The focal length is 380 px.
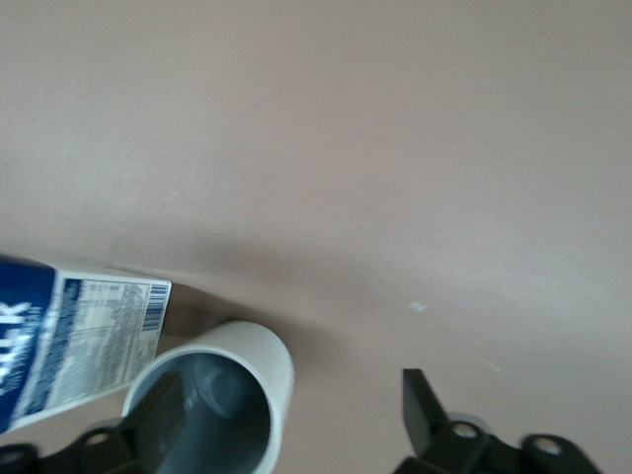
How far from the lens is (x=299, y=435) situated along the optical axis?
0.922 ft

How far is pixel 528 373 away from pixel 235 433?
0.21 m

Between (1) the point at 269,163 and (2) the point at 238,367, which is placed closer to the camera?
(2) the point at 238,367

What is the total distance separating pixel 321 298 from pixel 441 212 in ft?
0.36

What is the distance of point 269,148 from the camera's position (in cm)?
29.2

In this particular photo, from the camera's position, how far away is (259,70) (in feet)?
0.97

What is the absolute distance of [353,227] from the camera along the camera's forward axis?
286 millimetres

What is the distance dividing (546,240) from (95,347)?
0.995 feet

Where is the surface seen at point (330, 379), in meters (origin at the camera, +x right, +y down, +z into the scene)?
(0.009, 0.104, 0.282)

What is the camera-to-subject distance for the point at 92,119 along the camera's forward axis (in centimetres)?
30.0

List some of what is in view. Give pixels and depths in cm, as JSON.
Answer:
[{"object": "cup", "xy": [223, 401], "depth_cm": 26.4}]

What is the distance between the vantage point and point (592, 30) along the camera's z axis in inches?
11.20

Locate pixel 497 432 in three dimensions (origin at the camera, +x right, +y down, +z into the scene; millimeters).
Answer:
(129, 140, 274)

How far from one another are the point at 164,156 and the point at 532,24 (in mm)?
299

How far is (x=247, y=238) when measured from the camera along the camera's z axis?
290 millimetres

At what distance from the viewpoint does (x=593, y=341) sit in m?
0.28

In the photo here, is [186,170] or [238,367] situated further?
[186,170]

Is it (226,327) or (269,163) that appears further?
(269,163)
